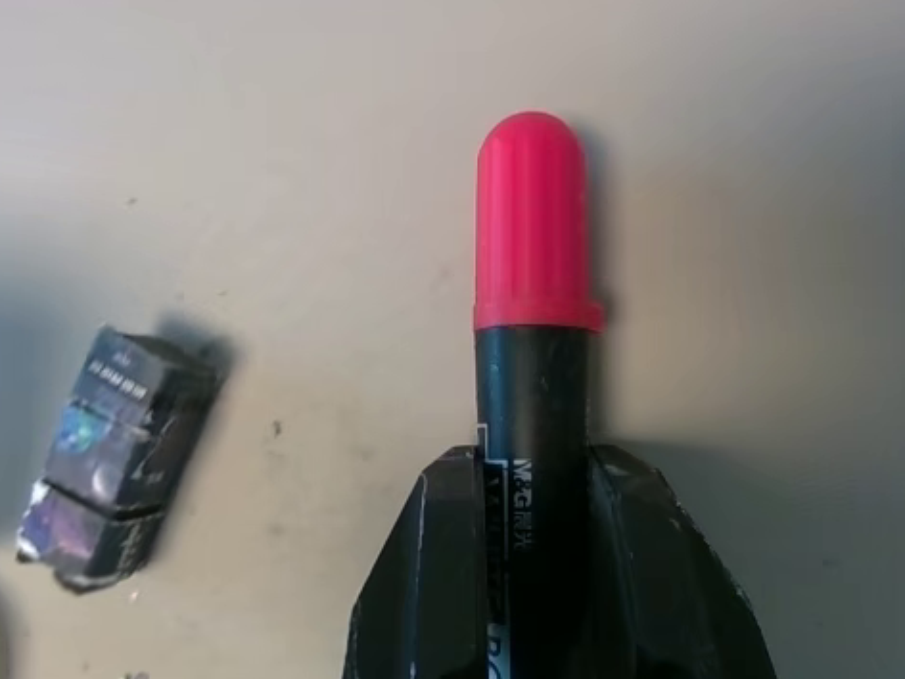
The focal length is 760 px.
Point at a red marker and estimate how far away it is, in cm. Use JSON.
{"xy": [533, 219], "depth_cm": 11.1}
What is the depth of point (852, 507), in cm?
11.6
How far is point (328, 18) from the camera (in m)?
0.129
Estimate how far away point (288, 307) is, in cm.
13.1
